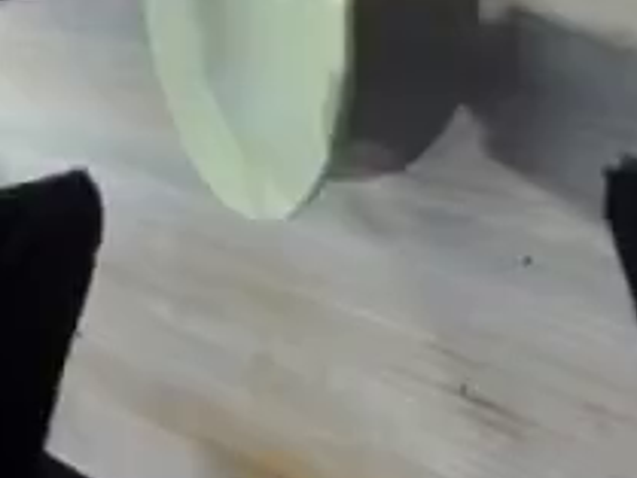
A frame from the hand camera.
* **the spot at pixel 294,144 depth estimate:** 26.2 cm.
* **the spot at pixel 257,433 to the spot at pixel 138,10 straight line:** 14.5 cm.
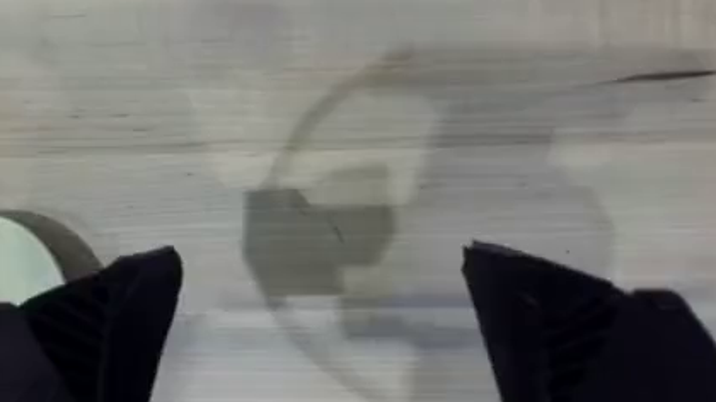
* **the spot at pixel 629,208 depth estimate:** 34.0 cm.
* **the spot at pixel 384,298 to the spot at pixel 609,50 straight line:** 17.5 cm.
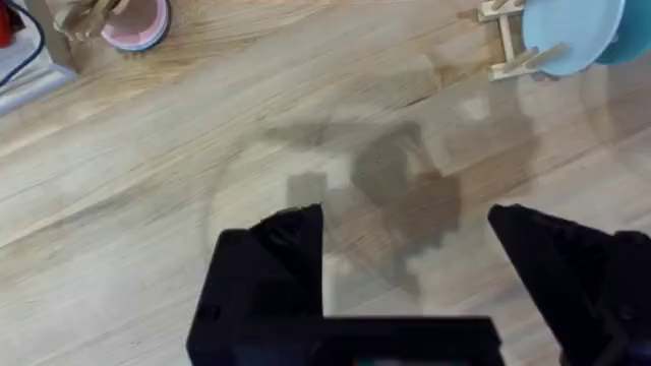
* **the spot at pixel 467,155 depth estimate:** 42.0 cm.
* **the spot at pixel 467,155 to the spot at pixel 127,300 straight line:** 42.0 cm.
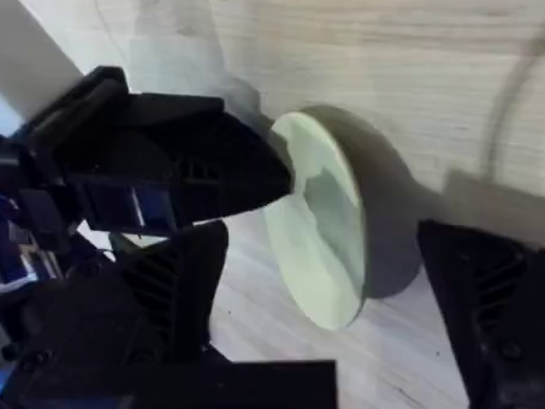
* **the spot at pixel 42,162 depth estimate:** 21.0 cm.
* **the spot at pixel 389,319 to the spot at pixel 412,24 straight line:** 15.6 cm.
